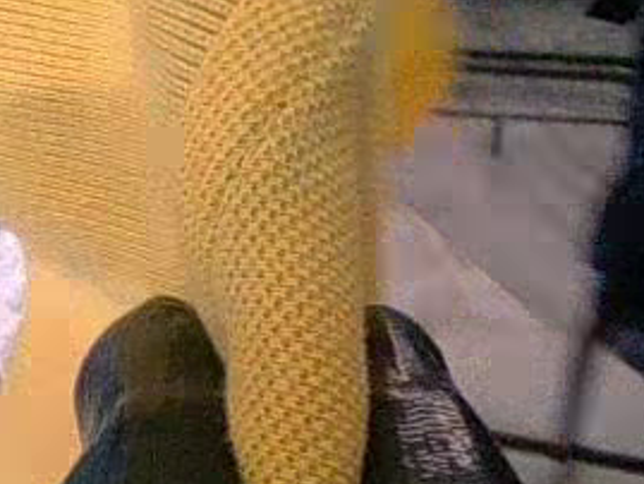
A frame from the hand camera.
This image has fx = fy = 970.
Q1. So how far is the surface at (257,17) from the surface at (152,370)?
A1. 0.028 m

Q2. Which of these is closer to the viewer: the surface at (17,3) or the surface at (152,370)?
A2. The surface at (152,370)

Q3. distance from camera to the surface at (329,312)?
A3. 0.069 m

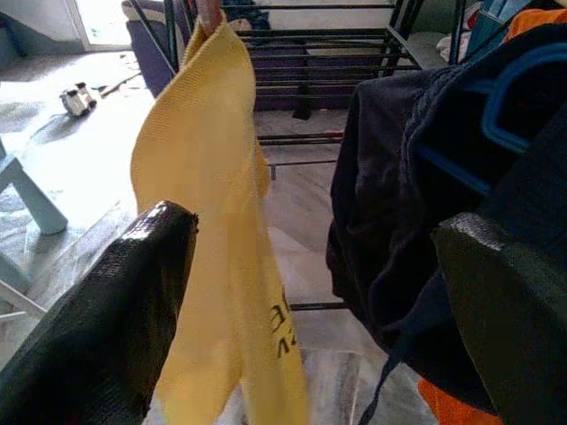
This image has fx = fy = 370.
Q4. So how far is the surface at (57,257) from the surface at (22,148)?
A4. 0.641 m

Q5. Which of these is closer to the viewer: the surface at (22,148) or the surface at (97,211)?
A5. The surface at (97,211)

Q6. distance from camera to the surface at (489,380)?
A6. 0.079 m

